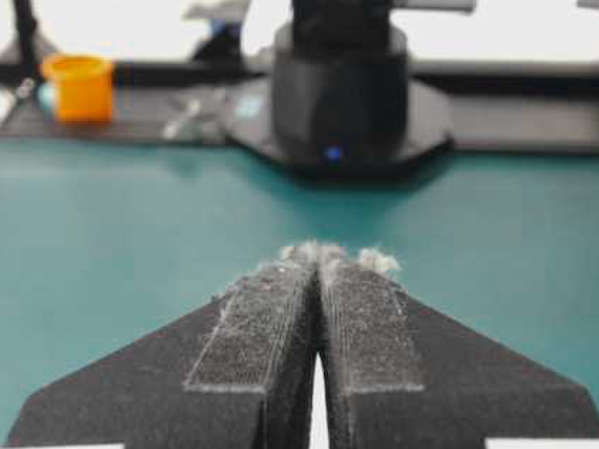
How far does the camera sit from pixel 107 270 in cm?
66.0

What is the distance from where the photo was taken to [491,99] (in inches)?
36.70

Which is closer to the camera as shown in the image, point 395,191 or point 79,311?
point 79,311

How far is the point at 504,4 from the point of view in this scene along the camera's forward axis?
122.4 cm

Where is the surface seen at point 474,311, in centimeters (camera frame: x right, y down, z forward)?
(11.9, 6.0, 63.0)

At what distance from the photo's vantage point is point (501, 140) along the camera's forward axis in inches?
33.16

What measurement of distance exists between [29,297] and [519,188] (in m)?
0.406

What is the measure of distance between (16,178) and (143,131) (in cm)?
13.0

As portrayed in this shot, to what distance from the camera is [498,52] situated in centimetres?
107.6

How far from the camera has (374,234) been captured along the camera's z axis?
0.711m

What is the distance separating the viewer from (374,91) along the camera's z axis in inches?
30.18

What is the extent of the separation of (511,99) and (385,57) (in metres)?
0.230

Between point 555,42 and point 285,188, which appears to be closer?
point 285,188

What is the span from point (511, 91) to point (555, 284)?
344mm

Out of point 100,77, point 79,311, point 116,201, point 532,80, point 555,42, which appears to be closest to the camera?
point 79,311

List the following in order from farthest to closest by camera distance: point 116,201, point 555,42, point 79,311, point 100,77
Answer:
point 555,42
point 100,77
point 116,201
point 79,311

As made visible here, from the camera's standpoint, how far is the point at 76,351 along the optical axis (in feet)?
1.912

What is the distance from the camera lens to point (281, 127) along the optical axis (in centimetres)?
80.9

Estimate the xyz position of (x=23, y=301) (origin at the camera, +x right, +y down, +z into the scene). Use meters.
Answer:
(-0.184, 0.051, 0.624)

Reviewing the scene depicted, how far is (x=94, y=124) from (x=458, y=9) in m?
0.557

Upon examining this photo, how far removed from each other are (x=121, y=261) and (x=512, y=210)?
0.314m

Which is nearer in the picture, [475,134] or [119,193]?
[119,193]

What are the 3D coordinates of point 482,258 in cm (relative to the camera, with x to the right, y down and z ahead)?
(13.6, 2.5, 68.6)
